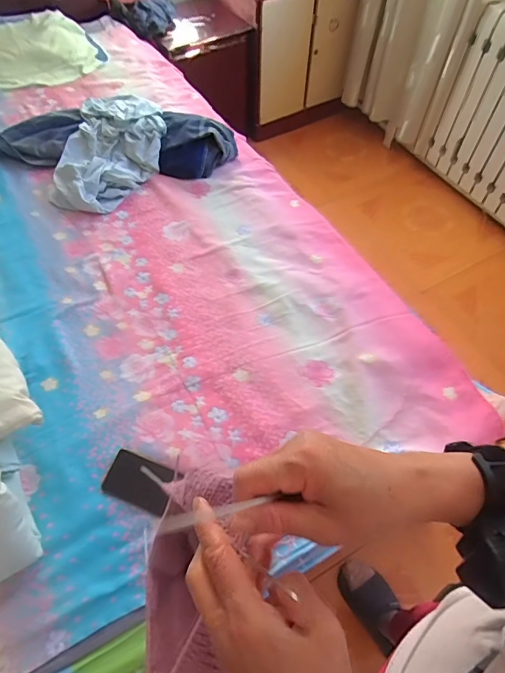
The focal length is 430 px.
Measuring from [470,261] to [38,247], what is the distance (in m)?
1.46

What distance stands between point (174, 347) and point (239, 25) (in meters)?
1.89

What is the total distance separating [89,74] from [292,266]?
3.978 feet

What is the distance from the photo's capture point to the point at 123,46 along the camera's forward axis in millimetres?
1708

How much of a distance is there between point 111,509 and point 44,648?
20.1 centimetres

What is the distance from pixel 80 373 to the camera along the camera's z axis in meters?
0.87

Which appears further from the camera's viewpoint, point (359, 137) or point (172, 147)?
point (359, 137)

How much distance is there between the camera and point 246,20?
200.0 cm

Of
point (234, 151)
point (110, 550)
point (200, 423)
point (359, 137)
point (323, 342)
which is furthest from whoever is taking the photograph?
point (359, 137)

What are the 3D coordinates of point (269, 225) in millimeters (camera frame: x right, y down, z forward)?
(44, -281, 1088)

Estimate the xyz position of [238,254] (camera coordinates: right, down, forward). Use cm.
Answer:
(-3.3, -19.8, 103.8)

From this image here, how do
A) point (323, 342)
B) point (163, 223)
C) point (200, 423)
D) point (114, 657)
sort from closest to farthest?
point (114, 657)
point (200, 423)
point (323, 342)
point (163, 223)

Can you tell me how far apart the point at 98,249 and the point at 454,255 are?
129.7 centimetres

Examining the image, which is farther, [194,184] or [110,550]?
[194,184]

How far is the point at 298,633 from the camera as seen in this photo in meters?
0.23

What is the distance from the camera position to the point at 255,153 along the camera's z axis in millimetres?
1301

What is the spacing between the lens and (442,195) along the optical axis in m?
1.87

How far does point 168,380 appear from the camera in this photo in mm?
857

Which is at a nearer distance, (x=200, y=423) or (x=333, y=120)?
(x=200, y=423)

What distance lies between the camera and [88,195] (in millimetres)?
1138

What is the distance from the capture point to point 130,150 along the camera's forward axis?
1194 millimetres

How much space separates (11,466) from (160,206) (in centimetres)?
74.6

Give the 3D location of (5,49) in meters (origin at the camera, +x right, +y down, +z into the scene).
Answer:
(-0.901, -1.047, 1.570)
